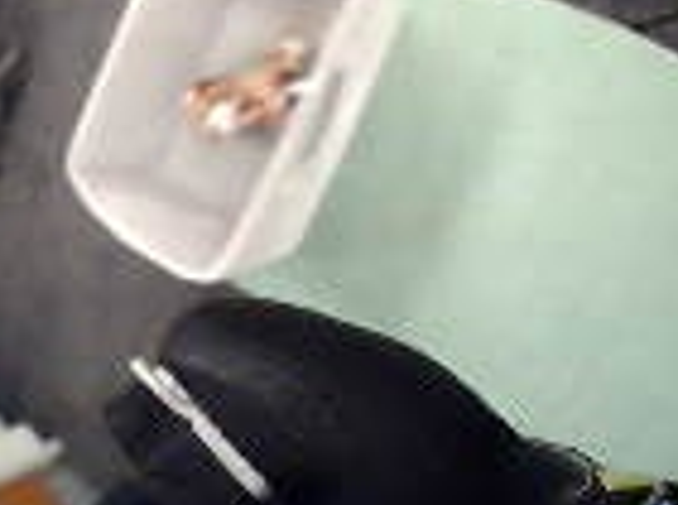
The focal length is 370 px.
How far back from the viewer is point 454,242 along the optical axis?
17.27 inches

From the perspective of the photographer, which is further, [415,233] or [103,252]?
[103,252]

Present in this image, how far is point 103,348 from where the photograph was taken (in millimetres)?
1552

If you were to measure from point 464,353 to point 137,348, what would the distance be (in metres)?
1.464

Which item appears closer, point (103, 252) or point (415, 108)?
point (415, 108)

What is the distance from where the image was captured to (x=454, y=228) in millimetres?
437

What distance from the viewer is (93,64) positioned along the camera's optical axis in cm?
131.1

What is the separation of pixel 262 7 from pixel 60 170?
161.4cm

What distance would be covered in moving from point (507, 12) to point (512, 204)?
22.2 cm

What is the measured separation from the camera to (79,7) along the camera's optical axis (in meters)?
1.276

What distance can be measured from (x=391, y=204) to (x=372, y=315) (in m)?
0.131

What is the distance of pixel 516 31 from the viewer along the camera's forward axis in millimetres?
386

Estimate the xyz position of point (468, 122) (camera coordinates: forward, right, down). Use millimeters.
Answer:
(416, 153, -135)

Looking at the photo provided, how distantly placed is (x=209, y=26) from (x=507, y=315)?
19.78 inches

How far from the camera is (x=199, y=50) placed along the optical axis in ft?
1.329

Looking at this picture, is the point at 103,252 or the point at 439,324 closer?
the point at 439,324

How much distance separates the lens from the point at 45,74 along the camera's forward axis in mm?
1380

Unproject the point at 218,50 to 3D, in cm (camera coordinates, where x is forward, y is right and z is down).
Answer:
(42.3, -15.1, -26.2)

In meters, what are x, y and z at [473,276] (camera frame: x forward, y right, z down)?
(0.440, 0.149, 0.033)

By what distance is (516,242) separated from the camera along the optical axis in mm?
425

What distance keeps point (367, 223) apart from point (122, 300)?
1.411 metres
